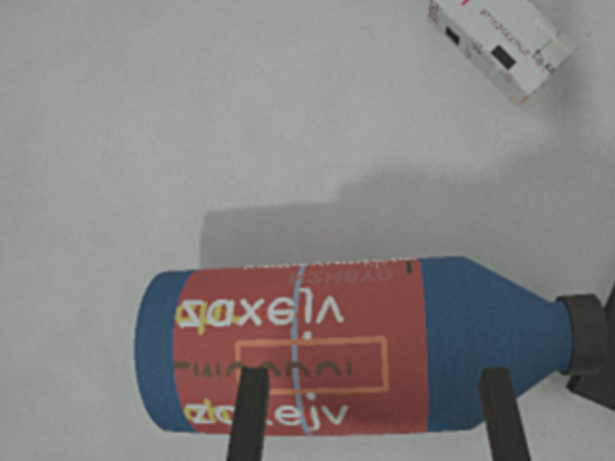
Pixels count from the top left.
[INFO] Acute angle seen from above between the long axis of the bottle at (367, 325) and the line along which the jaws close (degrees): 4 deg
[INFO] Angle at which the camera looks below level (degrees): 81 deg
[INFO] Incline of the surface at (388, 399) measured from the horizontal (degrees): 19 deg
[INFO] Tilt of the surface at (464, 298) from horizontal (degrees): 39 deg
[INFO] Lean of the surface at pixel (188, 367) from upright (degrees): 87 deg
